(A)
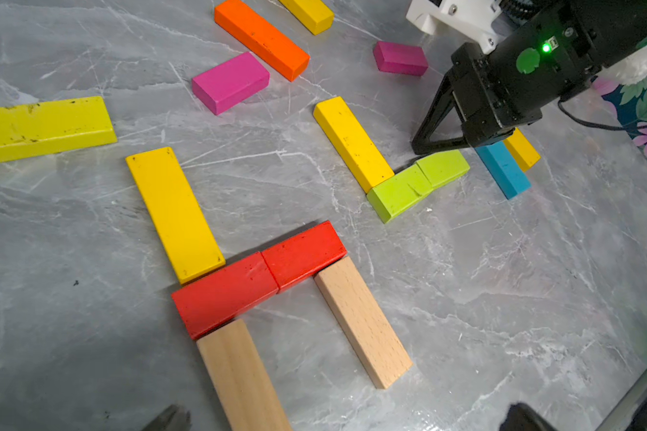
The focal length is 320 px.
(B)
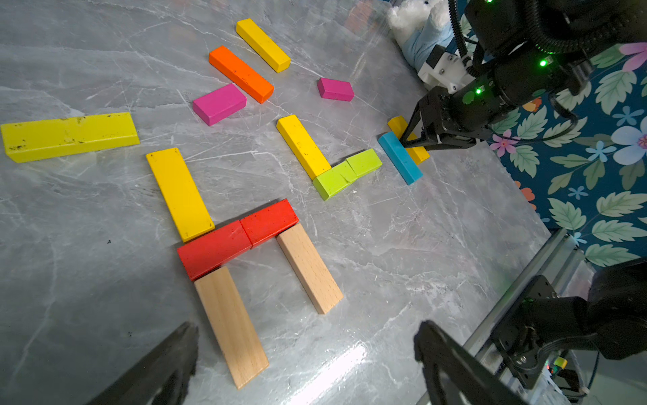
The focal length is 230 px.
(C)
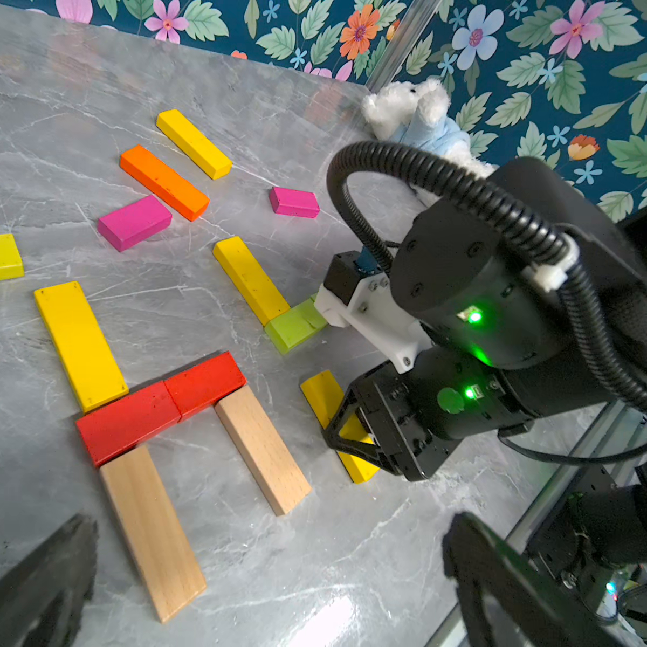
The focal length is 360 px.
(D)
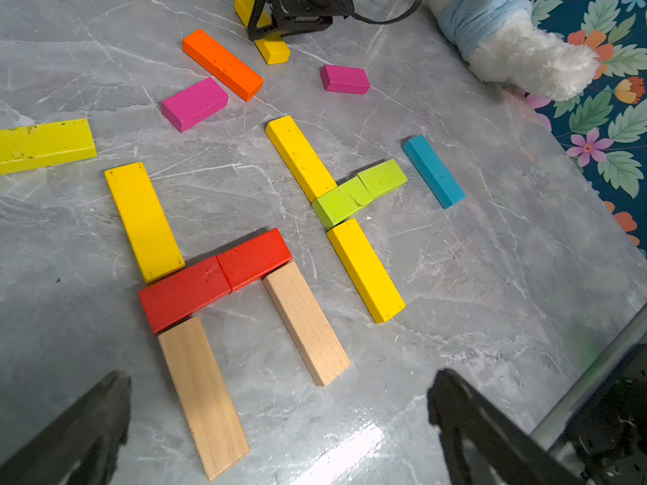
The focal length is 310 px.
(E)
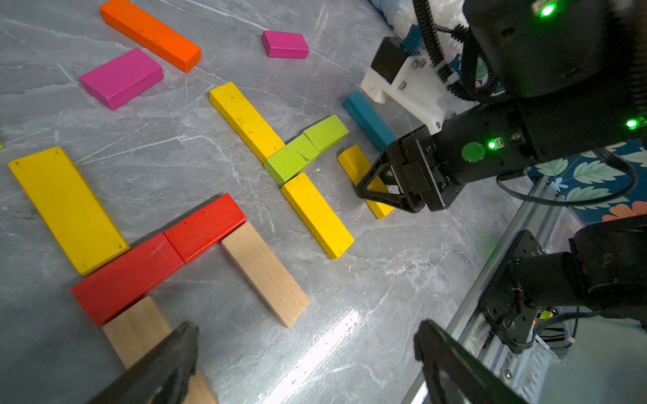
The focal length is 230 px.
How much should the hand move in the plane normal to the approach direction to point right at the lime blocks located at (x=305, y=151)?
The move is 0.3 inches to the left and 0.8 inches up.
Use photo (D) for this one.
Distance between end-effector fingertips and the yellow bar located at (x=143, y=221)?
Something like 7.3 inches.
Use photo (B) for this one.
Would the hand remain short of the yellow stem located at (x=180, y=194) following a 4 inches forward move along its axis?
yes
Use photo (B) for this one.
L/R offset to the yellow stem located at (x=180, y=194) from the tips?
About 5.0 inches to the left, I think.
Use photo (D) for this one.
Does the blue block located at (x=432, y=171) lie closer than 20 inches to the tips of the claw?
yes
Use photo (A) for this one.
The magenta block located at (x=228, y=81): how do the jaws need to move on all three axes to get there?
Approximately 4.1 inches to the left, 2.9 inches up and 9.2 inches forward.
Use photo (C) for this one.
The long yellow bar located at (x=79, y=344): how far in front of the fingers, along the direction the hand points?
6.1 inches from the fingertips.
